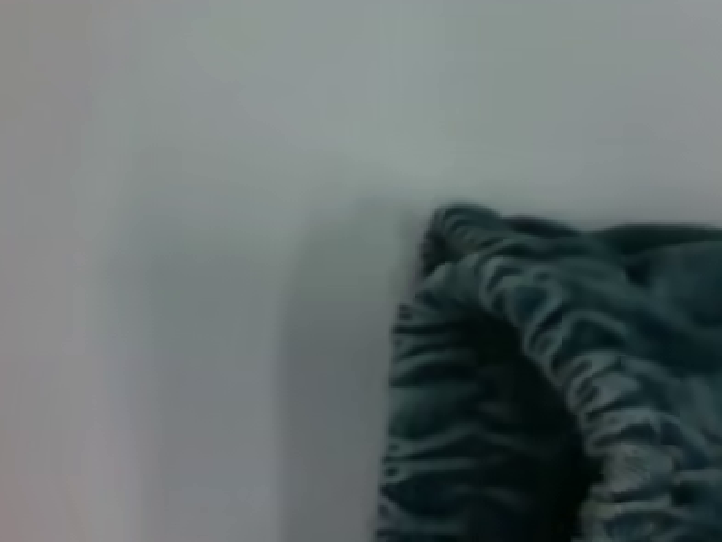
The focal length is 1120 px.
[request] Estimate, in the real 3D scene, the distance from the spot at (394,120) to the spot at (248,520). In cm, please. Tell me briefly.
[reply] Around 10.5cm.
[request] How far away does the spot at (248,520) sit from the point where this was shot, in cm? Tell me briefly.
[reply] It's about 23.1cm away.
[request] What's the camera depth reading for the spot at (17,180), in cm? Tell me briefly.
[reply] Roughly 23.8cm.
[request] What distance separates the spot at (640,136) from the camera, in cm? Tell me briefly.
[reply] It's 30.5cm away.
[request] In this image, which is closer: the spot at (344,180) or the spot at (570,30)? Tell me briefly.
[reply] The spot at (344,180).
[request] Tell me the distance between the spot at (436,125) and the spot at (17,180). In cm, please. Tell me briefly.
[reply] Around 10.4cm, point to point.
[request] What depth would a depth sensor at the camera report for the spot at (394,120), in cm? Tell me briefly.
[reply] About 27.7cm from the camera.
